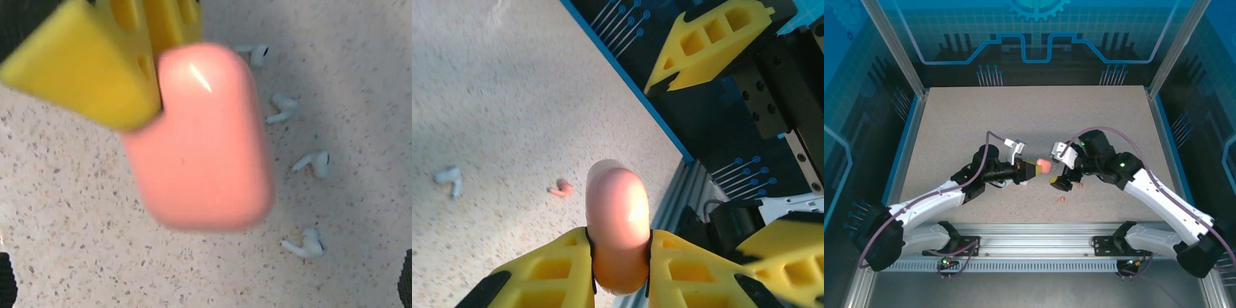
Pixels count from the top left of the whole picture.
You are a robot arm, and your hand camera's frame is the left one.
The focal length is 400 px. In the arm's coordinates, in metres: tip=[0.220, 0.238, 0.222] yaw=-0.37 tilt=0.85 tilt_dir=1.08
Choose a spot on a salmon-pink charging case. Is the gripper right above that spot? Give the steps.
Salmon-pink charging case: pixel (199, 140)
Where the gripper would land: (167, 281)
Offset right in the picture ≈ -0.001 m
Offset up in the picture ≈ 0.034 m
Picture right, in the arm's axes = (cos(yaw), sin(yaw)) = (cos(-0.37), sin(-0.37)) = (0.932, -0.362)
Picture up, in the arm's axes = (-sin(yaw), cos(yaw)) = (0.362, 0.932)
Move = offset right × picture right + offset up × picture up = -0.001 × (0.932, -0.362) + 0.034 × (0.362, 0.932) = (0.011, 0.032) m
Target = tip + move = (0.220, 0.238) + (0.011, 0.032) = (0.231, 0.270) m
Distance to move = √(0.011² + 0.032²) = 0.034 m
Lined up (within 0.02 m)? 0.034 ≥ 0.02, so no
